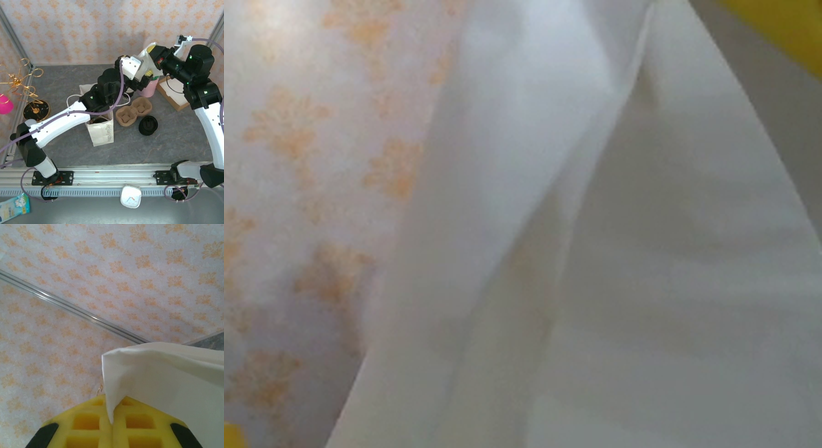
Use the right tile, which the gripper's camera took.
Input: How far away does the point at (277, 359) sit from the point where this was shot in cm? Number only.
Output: 56.6
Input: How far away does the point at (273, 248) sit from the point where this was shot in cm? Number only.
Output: 53.6
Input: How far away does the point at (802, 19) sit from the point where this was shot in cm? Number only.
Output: 6.9
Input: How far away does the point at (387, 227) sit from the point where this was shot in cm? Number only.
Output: 58.3
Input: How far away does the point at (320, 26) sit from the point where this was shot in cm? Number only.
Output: 50.2
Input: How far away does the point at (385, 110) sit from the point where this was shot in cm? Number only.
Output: 54.9
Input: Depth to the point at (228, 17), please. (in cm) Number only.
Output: 46.8
